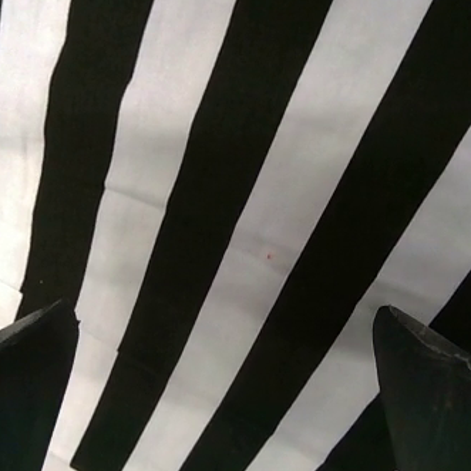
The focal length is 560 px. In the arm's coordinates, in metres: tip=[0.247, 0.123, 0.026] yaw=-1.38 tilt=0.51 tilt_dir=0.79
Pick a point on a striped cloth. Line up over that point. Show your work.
Striped cloth: at (241, 128)
Where the gripper would land: (241, 290)
Gap right in the image ≈ 0.001 m
Gap up in the image ≈ 0.048 m
Image right, in the arm's axes = (cos(yaw), sin(yaw)) = (cos(-1.38), sin(-1.38)) = (0.190, -0.982)
Image up, in the arm's axes = (-sin(yaw), cos(yaw)) = (0.982, 0.190)
Move = gap right × image right + gap up × image up = 0.001 × (0.190, -0.982) + 0.048 × (0.982, 0.190) = (0.047, 0.008) m
New position = tip + move = (0.247, 0.123) + (0.047, 0.008) = (0.294, 0.131) m
Distance to move = √(0.047² + 0.008²) = 0.048 m
Lined up already (within 0.02 m)? 0.048 ≥ 0.02, so no
